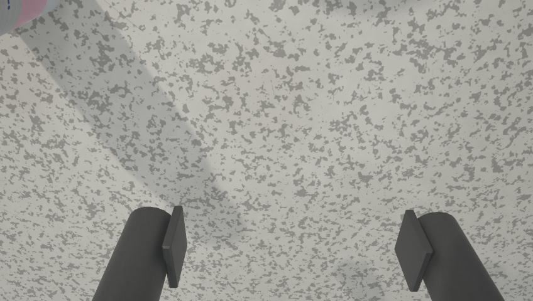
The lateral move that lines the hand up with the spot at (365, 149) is 4.8 cm to the right.
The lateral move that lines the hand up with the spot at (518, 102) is 12.2 cm to the right.
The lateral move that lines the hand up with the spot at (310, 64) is 1.4 cm to the right.
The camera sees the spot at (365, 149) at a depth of 21.4 cm.
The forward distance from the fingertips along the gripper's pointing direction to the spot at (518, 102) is 9.8 cm.
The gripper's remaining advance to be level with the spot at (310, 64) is 10.1 cm.
